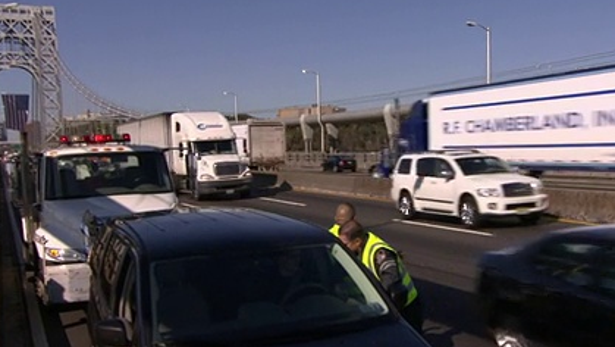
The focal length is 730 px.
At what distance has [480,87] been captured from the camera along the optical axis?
2468 cm

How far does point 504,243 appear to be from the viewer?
13878 mm

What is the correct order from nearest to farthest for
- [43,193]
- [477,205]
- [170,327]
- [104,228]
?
1. [170,327]
2. [104,228]
3. [43,193]
4. [477,205]

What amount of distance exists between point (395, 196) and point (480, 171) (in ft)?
9.79

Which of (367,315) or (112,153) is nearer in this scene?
(367,315)

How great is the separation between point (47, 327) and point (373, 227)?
34.0 feet

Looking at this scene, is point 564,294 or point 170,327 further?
point 564,294

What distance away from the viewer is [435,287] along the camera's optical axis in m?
9.87

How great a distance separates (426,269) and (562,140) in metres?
11.6

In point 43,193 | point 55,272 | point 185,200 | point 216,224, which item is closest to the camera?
point 216,224

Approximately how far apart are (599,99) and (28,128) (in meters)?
16.5

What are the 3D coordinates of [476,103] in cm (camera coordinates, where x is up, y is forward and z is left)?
(239, 2486, -578)

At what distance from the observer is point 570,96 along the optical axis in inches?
814

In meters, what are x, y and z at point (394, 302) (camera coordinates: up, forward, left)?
(-0.84, 4.75, -0.57)

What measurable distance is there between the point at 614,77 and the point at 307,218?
9078 millimetres

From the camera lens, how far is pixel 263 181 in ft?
125

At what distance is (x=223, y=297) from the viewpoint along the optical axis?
13.5ft

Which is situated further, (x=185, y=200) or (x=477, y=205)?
(x=185, y=200)

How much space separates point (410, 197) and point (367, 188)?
8.30m

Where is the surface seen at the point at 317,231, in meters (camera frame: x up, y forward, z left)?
(-0.38, 4.79, -0.07)

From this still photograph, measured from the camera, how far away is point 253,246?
14.4 ft

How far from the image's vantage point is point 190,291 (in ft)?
13.5

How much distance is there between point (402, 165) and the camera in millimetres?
19714
